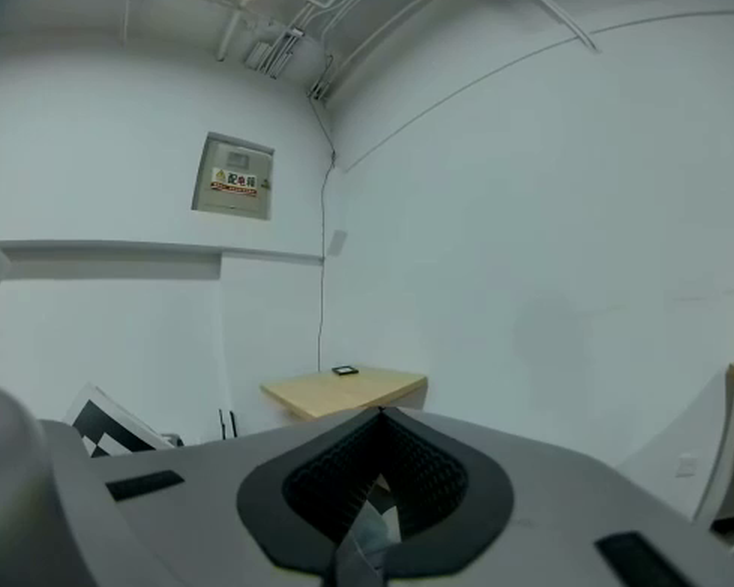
Q1. How far into the scene is the small rectangular white wall notice, counting from the camera? Measure in inches. Not visible? Then just say "unknown".
A1. About 44.1 inches.

